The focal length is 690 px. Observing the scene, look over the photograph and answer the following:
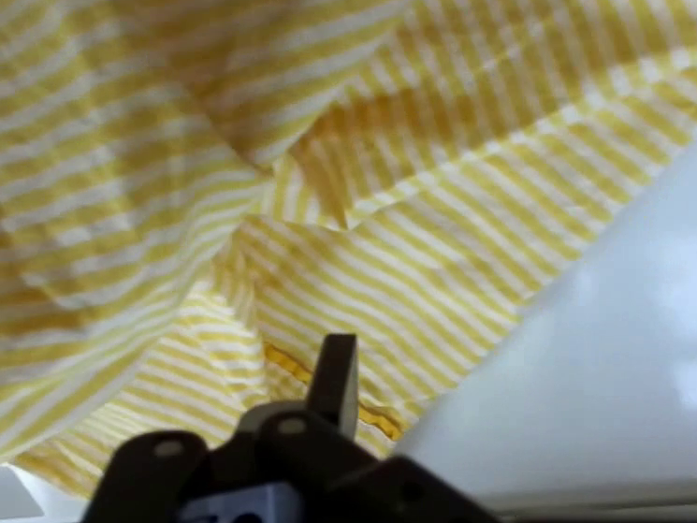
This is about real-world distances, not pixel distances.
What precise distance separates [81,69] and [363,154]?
8.5 cm

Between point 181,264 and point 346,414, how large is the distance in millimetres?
78

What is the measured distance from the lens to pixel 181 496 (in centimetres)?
9.8

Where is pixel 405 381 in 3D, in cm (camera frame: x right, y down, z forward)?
(2.2, 4.6, 26.3)

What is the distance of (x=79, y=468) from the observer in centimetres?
33.2

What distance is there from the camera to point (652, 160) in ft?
0.670

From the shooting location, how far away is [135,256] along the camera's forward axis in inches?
7.01

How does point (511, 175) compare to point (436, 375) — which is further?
point (436, 375)

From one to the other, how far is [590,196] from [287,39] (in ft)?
0.348

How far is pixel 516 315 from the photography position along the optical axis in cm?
24.0

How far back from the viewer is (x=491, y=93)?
0.208 m

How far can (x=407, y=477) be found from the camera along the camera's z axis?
93 mm

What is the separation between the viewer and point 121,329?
0.614 ft

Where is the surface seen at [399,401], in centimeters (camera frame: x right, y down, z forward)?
(2.0, 5.5, 26.7)

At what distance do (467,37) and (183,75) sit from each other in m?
0.084

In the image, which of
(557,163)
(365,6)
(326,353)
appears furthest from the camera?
(557,163)

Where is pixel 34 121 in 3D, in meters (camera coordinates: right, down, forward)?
(-0.079, -0.035, 0.183)

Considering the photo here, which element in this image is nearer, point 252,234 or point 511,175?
point 511,175

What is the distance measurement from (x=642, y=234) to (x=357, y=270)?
98mm

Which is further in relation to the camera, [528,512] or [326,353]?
[528,512]

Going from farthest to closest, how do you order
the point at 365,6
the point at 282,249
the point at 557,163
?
the point at 282,249
the point at 557,163
the point at 365,6

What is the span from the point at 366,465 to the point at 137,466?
3.4cm

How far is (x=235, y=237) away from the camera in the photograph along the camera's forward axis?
0.256 m
